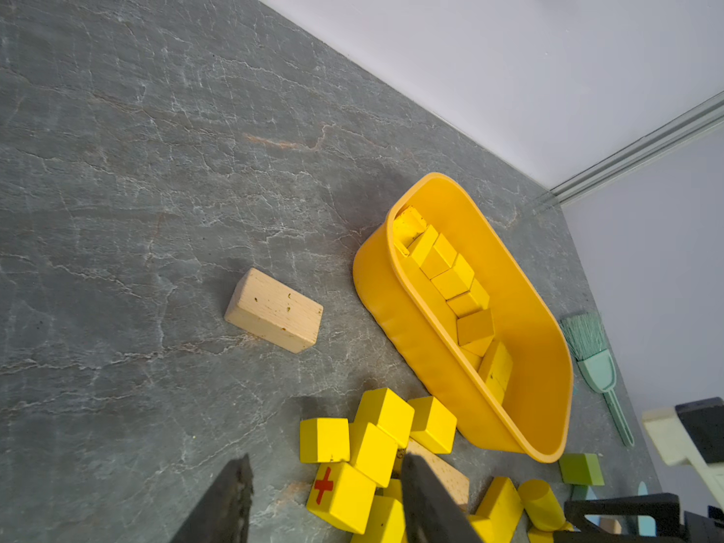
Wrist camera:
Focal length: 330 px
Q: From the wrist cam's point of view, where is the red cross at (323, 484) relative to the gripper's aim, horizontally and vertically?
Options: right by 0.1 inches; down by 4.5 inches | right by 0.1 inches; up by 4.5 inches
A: right by 0.1 inches; down by 4.5 inches
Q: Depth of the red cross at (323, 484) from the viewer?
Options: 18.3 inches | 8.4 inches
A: 8.4 inches
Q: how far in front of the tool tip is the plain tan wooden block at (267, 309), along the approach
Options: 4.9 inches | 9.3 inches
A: 4.9 inches
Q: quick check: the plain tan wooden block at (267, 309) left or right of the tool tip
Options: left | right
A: left
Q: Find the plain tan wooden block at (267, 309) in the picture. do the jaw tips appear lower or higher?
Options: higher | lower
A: lower
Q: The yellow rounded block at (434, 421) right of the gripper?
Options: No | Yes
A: Yes
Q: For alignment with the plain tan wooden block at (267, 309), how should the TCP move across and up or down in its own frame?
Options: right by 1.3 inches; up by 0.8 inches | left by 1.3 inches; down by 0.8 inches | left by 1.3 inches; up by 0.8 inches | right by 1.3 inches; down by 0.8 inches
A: left by 1.3 inches; down by 0.8 inches
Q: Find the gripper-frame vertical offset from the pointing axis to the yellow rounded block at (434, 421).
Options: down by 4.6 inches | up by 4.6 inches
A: down by 4.6 inches
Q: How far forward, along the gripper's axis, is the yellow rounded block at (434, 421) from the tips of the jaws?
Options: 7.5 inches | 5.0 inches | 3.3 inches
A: 5.0 inches
